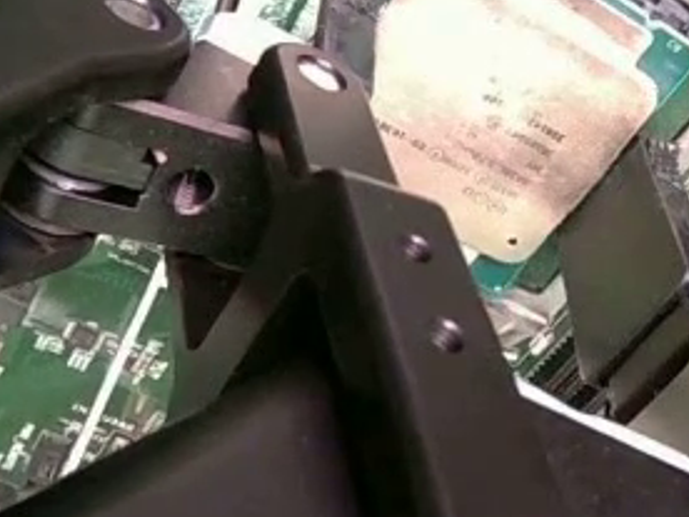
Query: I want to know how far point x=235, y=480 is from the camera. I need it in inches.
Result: About 2.8 inches.
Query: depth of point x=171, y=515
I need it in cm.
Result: 6.6 centimeters or so.
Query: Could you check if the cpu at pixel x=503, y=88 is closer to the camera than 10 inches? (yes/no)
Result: Yes.
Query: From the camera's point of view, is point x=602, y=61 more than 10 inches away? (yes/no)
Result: No.
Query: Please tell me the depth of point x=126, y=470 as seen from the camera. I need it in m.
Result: That's 0.069 meters.
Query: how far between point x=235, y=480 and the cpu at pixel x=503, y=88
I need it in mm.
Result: Estimated: 89 millimeters.
